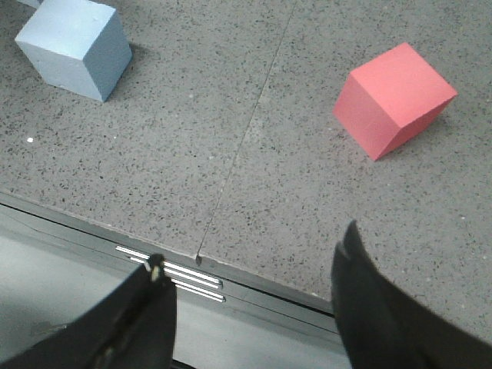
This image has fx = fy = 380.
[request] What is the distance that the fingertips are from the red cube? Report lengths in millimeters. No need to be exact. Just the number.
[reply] 231
